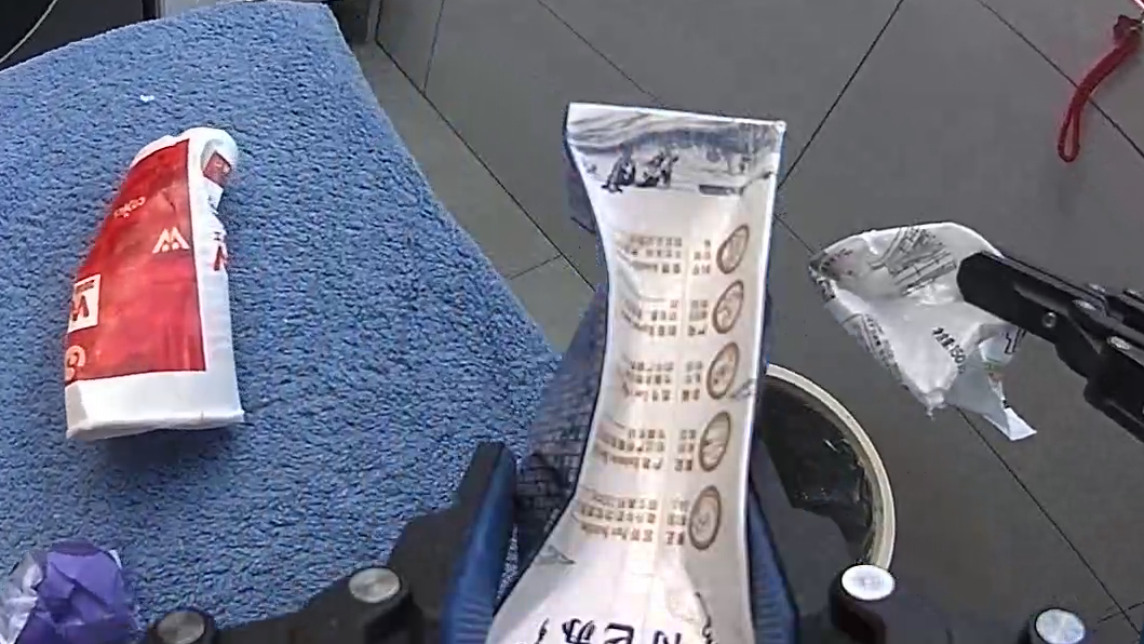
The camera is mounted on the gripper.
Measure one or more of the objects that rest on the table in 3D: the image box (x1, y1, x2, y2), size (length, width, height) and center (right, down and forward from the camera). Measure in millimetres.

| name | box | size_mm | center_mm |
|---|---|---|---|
| red and white carton | [64, 128, 243, 440] | [119, 63, 40] | [-153, -10, 208] |

